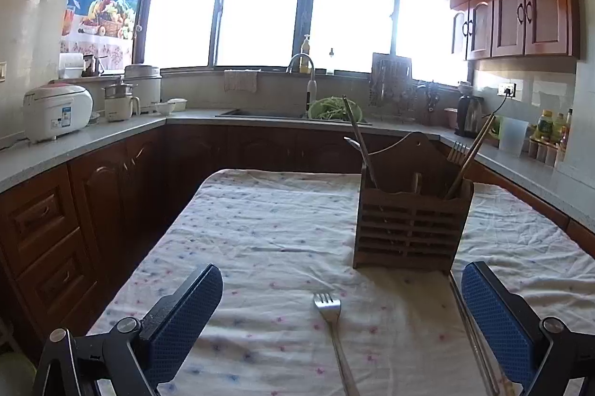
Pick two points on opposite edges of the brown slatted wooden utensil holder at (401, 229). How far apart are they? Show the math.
Physical size ≈ 18.9 cm
Edge pixels: (409, 268), (422, 133)
Size in the image = √((422 - 409)² + (268 - 133)²) = 136 px
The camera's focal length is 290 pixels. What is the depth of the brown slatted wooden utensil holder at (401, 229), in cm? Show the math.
Depth = focal length × physical size / size in the image = 290 × 18.9 / 136 = 40.3 cm
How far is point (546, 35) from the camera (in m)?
0.884
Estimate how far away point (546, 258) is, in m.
0.415
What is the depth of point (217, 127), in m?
1.336
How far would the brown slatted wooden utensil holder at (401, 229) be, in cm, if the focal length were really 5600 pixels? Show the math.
Depth = focal length × physical size / size in the image = 5600 × 18.9 / 136 = 778.2 cm
